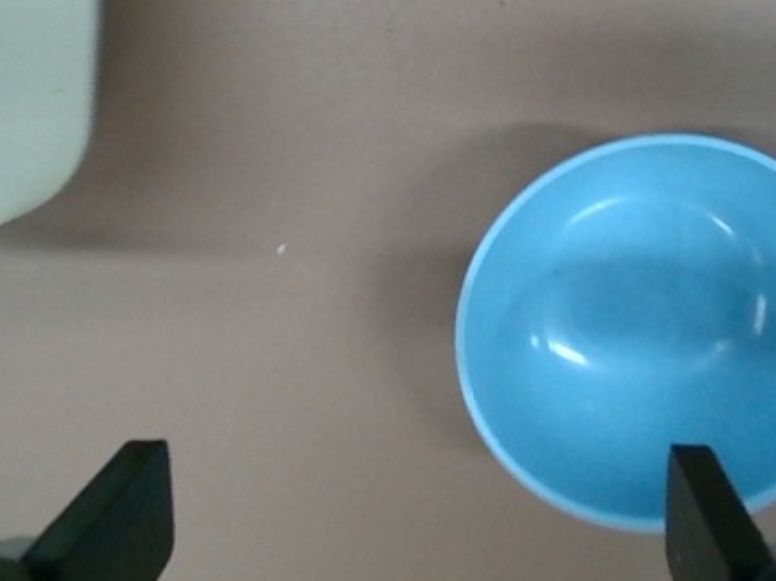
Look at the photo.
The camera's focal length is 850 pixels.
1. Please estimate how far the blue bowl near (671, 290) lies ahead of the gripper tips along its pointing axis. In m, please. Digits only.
0.16
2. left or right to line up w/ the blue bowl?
right
